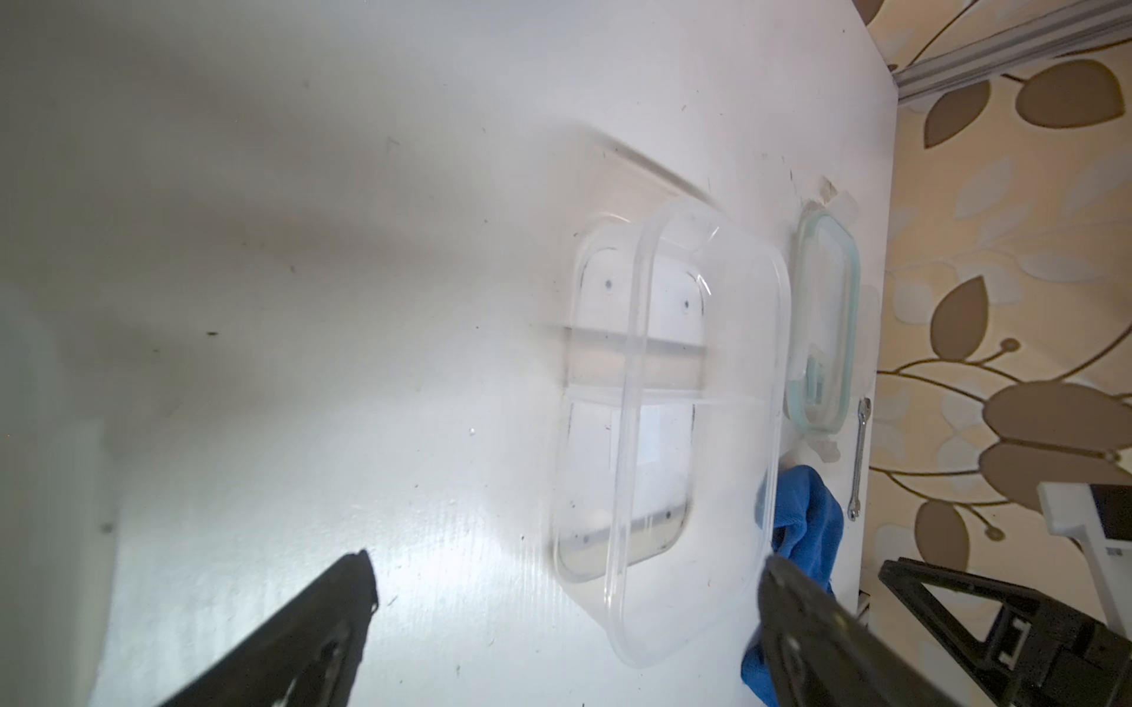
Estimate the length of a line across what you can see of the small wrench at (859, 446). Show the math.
Real size ≈ 15.2 cm
Edges: (852, 520), (865, 397)
Size in pixels = √((865 - 852)² + (520 - 397)²) = 124 px
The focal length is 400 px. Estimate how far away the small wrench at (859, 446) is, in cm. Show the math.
Distance from the camera = focal length · real size / size in pixels = 400 · 15.2 / 124 = 49.0 cm
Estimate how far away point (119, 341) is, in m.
0.107
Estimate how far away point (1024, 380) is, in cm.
50.0
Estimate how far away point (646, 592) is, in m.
0.257
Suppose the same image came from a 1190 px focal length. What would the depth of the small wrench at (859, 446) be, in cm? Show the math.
Distance from the camera = focal length · real size / size in pixels = 1190 · 15.2 / 124 = 145.9 cm
